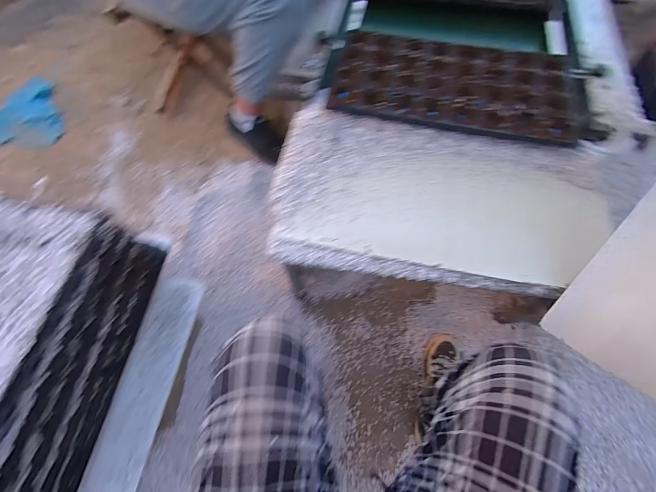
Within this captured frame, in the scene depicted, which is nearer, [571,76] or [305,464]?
[305,464]

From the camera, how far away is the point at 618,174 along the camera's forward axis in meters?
0.549

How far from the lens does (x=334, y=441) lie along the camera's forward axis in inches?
26.06

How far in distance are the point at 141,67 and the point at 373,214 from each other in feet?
3.879

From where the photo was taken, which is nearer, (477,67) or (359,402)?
(477,67)

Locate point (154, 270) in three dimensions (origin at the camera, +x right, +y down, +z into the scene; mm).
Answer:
(-358, 50, 607)

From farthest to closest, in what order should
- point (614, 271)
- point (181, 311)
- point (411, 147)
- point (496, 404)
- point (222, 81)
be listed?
point (222, 81)
point (181, 311)
point (411, 147)
point (614, 271)
point (496, 404)

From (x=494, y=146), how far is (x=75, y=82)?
1.349m

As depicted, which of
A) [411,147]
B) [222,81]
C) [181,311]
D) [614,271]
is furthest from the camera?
[222,81]

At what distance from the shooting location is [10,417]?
1.185 feet

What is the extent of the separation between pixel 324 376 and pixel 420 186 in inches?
19.78

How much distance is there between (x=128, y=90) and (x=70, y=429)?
1.135 meters

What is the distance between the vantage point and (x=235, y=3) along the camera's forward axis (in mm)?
624

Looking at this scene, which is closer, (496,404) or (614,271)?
(496,404)

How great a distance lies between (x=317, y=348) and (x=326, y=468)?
15.71 inches

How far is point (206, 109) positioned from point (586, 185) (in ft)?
3.616

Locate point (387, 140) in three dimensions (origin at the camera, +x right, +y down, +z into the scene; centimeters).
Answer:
(11.8, -20.9, 58.0)

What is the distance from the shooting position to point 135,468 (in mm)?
532

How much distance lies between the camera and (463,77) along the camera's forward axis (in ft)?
1.944

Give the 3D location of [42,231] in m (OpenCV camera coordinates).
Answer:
(-0.414, -0.020, 0.427)

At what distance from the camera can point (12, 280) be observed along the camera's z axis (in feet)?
1.302

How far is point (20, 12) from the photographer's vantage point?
1.205 meters

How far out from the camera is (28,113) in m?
0.980
